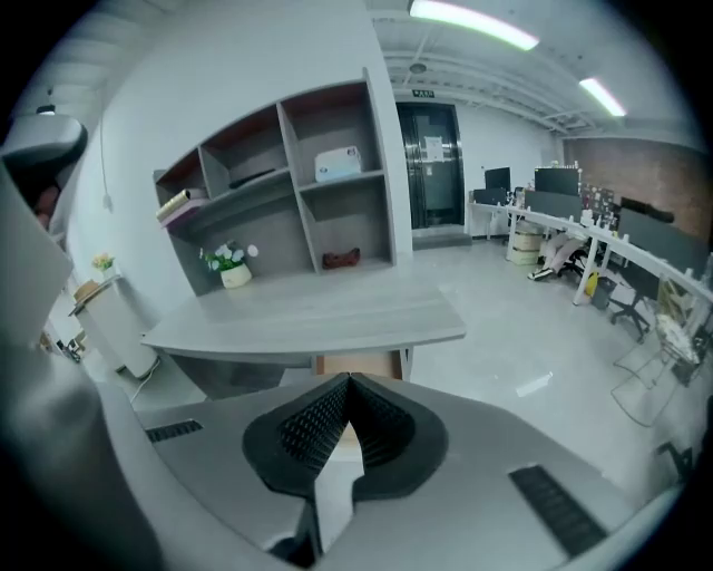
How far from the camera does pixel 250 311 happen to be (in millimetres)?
278

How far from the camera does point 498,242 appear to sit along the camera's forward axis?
1.704m

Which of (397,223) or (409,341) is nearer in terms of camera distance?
(409,341)

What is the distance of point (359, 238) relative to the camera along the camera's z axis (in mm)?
410

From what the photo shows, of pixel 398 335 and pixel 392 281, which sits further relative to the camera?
pixel 392 281

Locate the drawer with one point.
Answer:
(359,366)

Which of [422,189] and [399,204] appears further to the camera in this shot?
[422,189]

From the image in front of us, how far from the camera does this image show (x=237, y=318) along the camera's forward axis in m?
0.262

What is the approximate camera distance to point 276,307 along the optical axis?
10.95 inches

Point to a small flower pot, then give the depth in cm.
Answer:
(234, 273), 41.3 cm

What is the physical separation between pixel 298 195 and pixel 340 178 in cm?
9.1

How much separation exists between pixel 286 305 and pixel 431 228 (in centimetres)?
206.6

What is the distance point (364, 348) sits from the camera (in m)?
0.169

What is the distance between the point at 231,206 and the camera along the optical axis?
0.370m

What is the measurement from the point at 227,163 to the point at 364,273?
1.541 ft

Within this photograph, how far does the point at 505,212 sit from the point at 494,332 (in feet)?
4.279

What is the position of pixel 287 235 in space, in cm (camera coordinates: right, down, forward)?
(-18.4, -14.2, 41.3)

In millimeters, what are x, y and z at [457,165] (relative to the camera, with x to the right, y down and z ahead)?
(1191, -1475, 1537)

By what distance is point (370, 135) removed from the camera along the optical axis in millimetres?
291
